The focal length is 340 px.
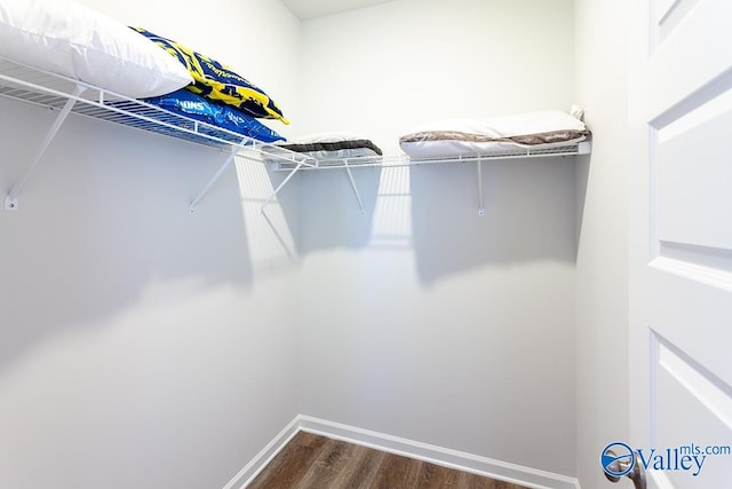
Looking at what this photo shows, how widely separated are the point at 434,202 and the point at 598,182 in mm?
806

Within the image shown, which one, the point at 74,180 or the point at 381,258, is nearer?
the point at 74,180

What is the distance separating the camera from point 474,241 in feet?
5.98

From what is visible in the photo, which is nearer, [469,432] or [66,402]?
[66,402]

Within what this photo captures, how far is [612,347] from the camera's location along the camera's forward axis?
1075 mm

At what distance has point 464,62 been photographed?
5.94 ft

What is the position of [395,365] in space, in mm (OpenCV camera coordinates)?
(173, 721, 1994)

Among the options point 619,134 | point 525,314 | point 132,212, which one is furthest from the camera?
point 525,314

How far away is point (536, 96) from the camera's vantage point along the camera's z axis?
1689 mm

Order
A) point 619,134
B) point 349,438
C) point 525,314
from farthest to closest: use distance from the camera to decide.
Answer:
point 349,438 → point 525,314 → point 619,134

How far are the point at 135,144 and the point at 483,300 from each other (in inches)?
67.3

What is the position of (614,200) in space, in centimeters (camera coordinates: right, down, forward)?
(77, -14, 104)

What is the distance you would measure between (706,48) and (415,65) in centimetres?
166

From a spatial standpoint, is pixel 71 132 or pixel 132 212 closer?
pixel 71 132

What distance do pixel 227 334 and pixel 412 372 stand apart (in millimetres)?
1047

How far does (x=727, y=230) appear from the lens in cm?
41

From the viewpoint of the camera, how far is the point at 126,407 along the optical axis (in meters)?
1.18

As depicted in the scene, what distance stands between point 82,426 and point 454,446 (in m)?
1.71

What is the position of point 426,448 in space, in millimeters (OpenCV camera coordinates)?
(344, 1167, 1922)

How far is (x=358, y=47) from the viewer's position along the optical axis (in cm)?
202

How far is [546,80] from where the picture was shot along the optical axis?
1671mm

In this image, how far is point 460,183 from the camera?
6.01ft

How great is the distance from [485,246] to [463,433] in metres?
1.04
